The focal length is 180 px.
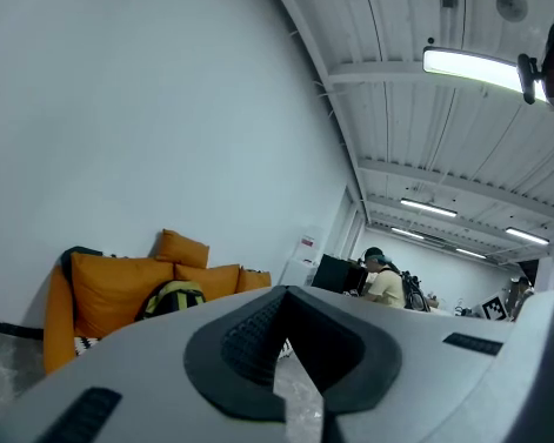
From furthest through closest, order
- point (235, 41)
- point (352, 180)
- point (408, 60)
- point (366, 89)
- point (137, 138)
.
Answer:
1. point (352, 180)
2. point (366, 89)
3. point (408, 60)
4. point (235, 41)
5. point (137, 138)

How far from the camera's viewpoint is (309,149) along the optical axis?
6.034 feet

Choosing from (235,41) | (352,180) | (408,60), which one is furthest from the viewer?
(352,180)

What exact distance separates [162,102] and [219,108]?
1.128 ft

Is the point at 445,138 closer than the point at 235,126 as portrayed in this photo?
No

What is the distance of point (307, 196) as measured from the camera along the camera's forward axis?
6.774 ft

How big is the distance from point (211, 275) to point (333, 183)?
2231 mm

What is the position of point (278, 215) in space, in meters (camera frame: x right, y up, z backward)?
(0.010, 0.056, -1.708)

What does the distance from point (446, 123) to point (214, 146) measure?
7.955 feet

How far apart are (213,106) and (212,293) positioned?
43.38 inches

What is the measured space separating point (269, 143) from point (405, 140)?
6.647 ft

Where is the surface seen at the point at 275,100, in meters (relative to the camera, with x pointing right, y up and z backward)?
(-0.020, 0.980, -1.244)

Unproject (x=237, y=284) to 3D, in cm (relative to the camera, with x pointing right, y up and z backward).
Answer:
(-27.7, -44.3, -120.9)

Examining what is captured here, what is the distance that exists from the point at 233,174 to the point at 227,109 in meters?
0.429

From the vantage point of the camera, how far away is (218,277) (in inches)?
42.01

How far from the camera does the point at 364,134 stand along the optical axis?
7.559 ft

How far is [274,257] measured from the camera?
1858mm

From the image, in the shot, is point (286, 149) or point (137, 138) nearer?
point (137, 138)

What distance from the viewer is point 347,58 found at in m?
1.238

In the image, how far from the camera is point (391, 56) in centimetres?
101.2

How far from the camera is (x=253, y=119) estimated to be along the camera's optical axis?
1149 millimetres

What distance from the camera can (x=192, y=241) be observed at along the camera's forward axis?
0.983 metres

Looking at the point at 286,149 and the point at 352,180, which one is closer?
the point at 286,149
